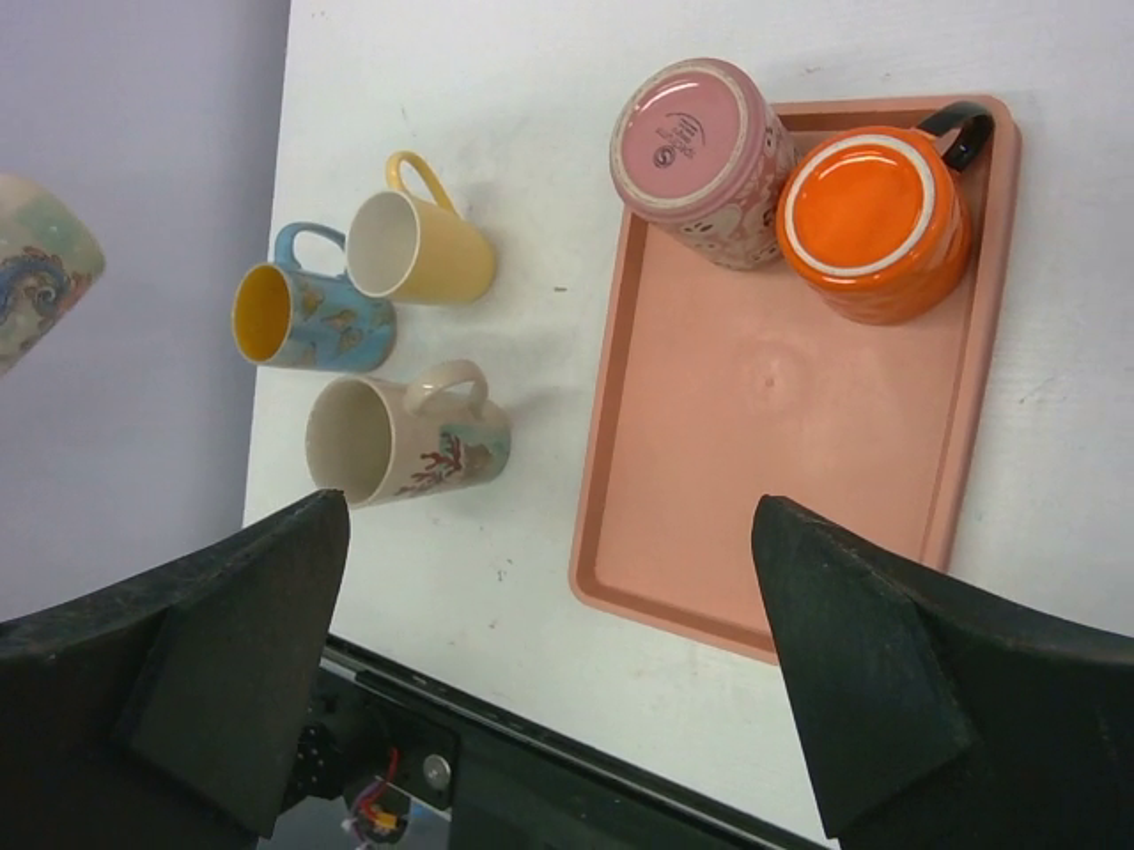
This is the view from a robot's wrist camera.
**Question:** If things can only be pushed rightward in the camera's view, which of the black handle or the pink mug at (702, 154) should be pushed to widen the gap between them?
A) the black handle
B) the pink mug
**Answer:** A

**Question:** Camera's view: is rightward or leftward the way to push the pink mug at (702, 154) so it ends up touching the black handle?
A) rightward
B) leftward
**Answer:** A

